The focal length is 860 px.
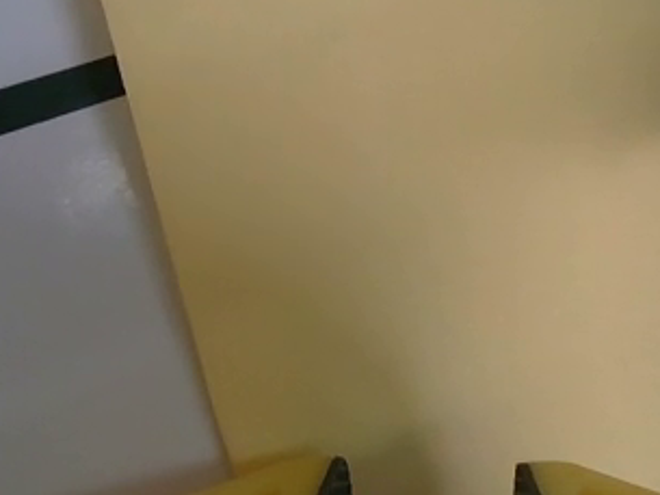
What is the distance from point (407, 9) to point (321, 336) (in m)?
0.039

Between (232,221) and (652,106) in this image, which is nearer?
(232,221)

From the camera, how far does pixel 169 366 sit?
0.089 meters

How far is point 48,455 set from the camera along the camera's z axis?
3.34 inches

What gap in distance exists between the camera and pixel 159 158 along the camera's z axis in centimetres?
8.7

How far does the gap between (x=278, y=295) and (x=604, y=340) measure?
0.048 meters

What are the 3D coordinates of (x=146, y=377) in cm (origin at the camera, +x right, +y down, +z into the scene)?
(-1.8, 1.3, 8.8)

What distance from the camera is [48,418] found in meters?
0.085

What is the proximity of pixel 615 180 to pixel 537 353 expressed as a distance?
26mm

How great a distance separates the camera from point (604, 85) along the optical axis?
4.38 inches

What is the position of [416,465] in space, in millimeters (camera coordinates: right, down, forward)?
(10, 26, 102)

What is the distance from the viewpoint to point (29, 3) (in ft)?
0.266

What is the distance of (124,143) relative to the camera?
0.281 ft

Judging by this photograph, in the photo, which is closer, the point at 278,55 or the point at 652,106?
the point at 278,55

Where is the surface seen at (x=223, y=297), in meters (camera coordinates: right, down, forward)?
(-0.011, 0.005, 0.091)

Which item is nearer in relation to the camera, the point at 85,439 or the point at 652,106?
the point at 85,439

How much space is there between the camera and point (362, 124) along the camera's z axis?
0.096 m

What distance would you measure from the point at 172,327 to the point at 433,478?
0.037 m

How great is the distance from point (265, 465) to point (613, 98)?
0.214ft

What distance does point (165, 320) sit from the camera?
89 mm
